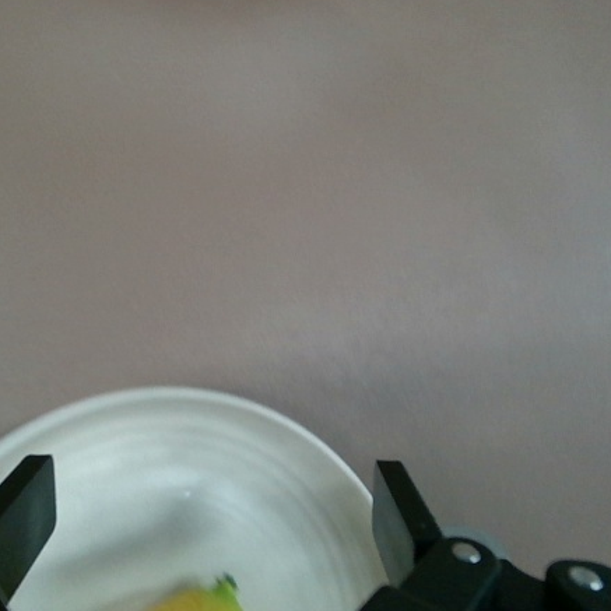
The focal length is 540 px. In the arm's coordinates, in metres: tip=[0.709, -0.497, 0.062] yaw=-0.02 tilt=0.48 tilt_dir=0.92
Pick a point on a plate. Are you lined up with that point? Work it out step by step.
Plate: pixel (186, 485)
Where the gripper would land: (185, 477)
Offset right in the image ≈ 0.001 m
Offset up in the image ≈ -0.003 m
Image right, in the arm's axes = (cos(yaw), sin(yaw)) = (cos(-0.02), sin(-0.02)) = (1.000, -0.020)
Image up, in the arm's axes = (-sin(yaw), cos(yaw)) = (0.020, 1.000)
Move = offset right × image right + offset up × image up = 0.001 × (1.000, -0.020) + (-0.003) × (0.020, 1.000) = (0.001, -0.003) m
New position = tip + move = (0.709, -0.497) + (0.001, -0.003) = (0.710, -0.500) m
Distance to move = √(0.001² + (-0.003)²) = 0.003 m
Lined up (within 0.02 m)? 0.003 < 0.02, so yes
